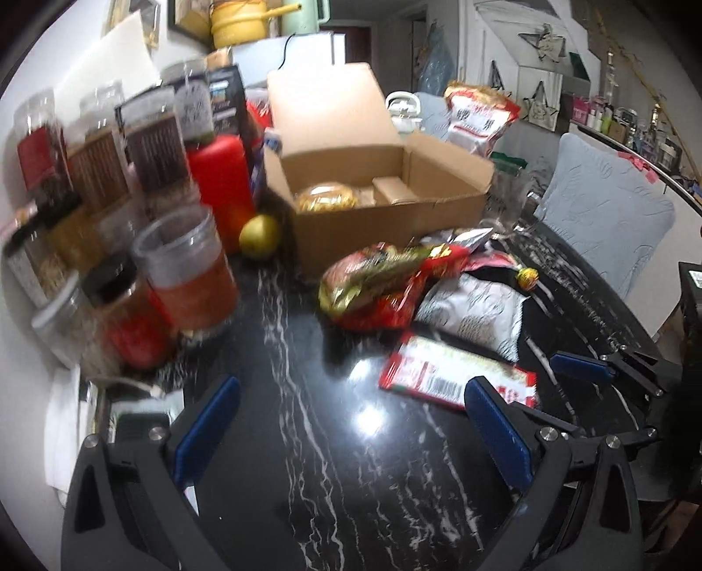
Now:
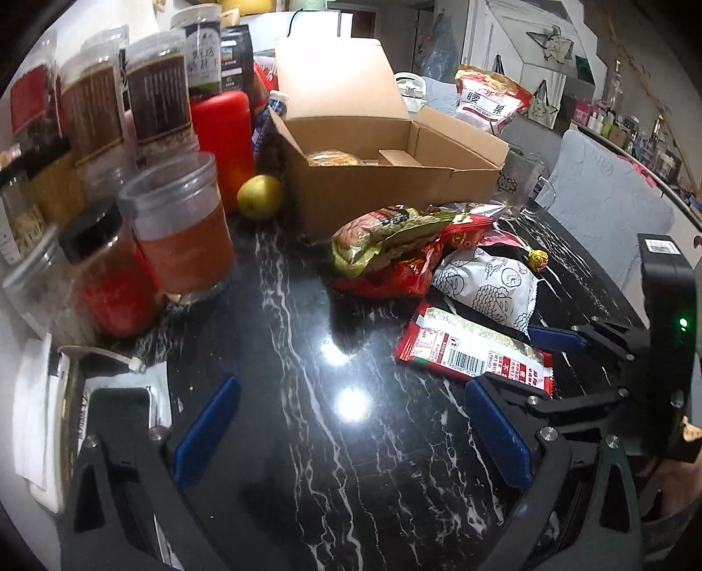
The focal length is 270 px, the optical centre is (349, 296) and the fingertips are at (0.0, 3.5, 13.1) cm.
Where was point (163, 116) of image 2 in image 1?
[164, 176]
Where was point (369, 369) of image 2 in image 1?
[355, 394]
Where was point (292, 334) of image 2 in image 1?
[289, 365]
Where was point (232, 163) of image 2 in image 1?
[232, 207]
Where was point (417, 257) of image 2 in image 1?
[399, 291]
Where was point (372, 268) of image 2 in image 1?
[355, 306]
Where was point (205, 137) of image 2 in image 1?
[204, 185]
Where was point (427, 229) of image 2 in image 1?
[404, 267]
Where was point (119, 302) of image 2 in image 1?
[139, 340]
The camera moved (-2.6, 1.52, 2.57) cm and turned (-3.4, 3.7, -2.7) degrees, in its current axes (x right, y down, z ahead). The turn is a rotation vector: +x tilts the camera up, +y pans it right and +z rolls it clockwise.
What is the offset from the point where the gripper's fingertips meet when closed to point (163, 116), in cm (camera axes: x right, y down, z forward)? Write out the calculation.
Same point in image 1: (164, 176)
Lens distortion: too large to triangulate
Estimated depth ≈ 14.8 cm
Right of the camera ≈ -15.8 cm
Down from the camera ≈ -15.3 cm
From the fingertips = (right, down, depth) - fingertips = (-15.8, -15.3, 14.8) - (0.0, 3.5, 13.1) = (-15.8, -18.8, 1.7) cm
If I closed now, would that point be between the fingertips? no
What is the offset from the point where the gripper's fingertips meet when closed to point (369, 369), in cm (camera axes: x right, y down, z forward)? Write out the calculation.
Same point in image 1: (355, 394)
Lens distortion: small
Corrected for the turn = (355, 394) rotated by (3.4, -3.7, 2.7) degrees = (333, 376)
Disparity in x = 333 - 369 = -36 px
Pixels from centre = 333 - 349 = -16 px
Depth = (focal length · move right - pixels from centre · move ahead) / disparity = (270 · (-2.6) - (-16) · 2.57) / (-36) = (-702 - (-41.12)) / (-36) = -660.88 / (-36) = 18.4 cm
Right of the camera = (x - centre x) · depth / focal length = (369 - 349) · 18.4 / 270 = 1.4 cm
Down from the camera = (y - centre y) · depth / focal length = (369 - 296) · 18.4 / 270 = 5.0 cm
From the fingertips = (right, down, depth) - fingertips = (1.4, 5.0, 18.4) - (0.0, 3.5, 13.1) = (1.4, 1.5, 5.3) cm
If I closed now, would that point be between the fingertips? no
